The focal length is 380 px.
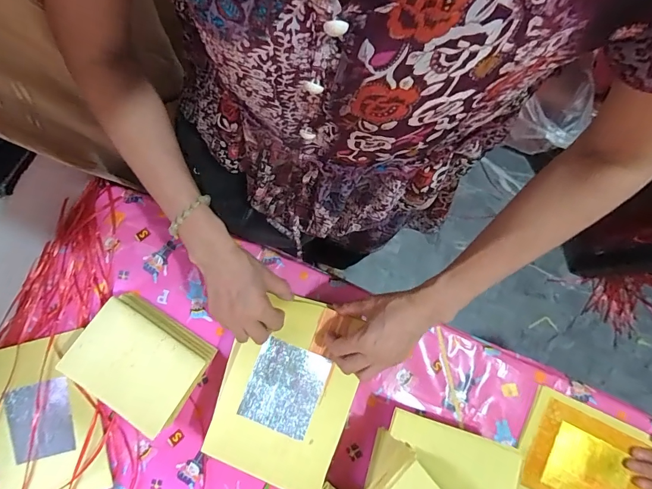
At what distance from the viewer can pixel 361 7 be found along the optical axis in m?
0.194

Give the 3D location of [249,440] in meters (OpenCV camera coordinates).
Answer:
(-0.100, 0.255, 0.490)

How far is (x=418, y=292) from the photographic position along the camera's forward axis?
0.437m

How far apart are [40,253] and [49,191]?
10.3 centimetres

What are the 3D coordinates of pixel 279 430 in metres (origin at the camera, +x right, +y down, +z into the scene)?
(-0.061, 0.240, 0.491)

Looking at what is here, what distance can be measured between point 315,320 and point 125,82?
0.349 m

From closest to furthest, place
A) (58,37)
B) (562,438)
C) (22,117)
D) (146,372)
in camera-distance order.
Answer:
(58,37) → (22,117) → (146,372) → (562,438)

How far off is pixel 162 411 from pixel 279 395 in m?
0.153

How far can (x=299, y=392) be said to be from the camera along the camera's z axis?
497 millimetres

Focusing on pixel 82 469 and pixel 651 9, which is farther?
pixel 82 469

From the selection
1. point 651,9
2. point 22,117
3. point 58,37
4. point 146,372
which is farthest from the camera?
point 146,372

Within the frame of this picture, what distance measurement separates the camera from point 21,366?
1.748 ft

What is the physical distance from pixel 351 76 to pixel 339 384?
1.287 feet

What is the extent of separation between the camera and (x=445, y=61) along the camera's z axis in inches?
7.90

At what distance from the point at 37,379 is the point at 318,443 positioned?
0.429 metres

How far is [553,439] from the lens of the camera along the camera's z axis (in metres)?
0.580

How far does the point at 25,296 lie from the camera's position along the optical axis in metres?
0.555

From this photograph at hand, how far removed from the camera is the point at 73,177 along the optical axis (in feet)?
1.843

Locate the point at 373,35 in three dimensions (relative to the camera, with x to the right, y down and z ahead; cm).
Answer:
(2.4, -10.9, 20.3)

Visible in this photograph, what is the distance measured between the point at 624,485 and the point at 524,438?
0.464 ft

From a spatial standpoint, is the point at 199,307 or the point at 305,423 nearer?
the point at 305,423

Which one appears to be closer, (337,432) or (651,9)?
(651,9)

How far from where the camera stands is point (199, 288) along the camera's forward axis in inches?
23.00
